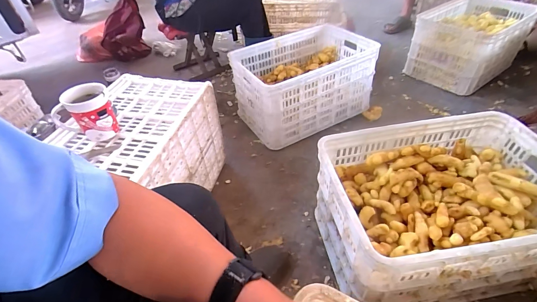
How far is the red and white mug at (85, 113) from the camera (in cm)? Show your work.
Edge pixels: (50, 112), (116, 112)
Physical size ≈ 15.1 cm
Apparent size = 116 − 50 = 66 px
Focal length ≈ 290 px
Depth = focal length × physical size / apparent size = 290 × 15.1 / 66 = 66.3 cm
